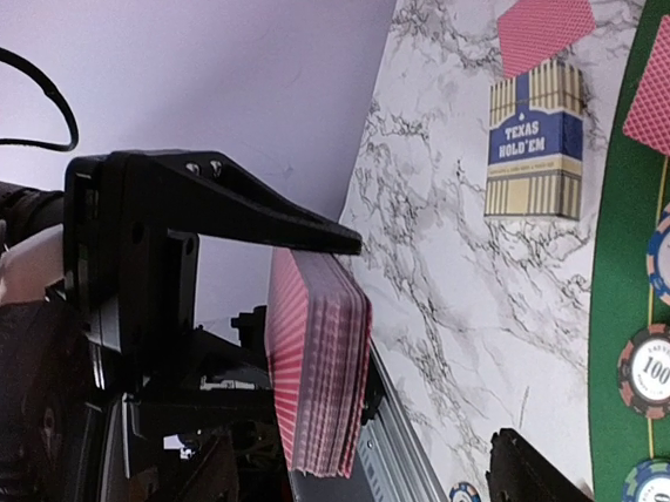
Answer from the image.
vertical fingertip jog to the small striped box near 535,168 in wrist frame (centimetres; count up as positive) ... 3.9
sideways alignment to the small striped box (centimetres; use signs: + is right) ... 9.7
tool tip to the red card near 553,15 (centimetres) ... 26.9
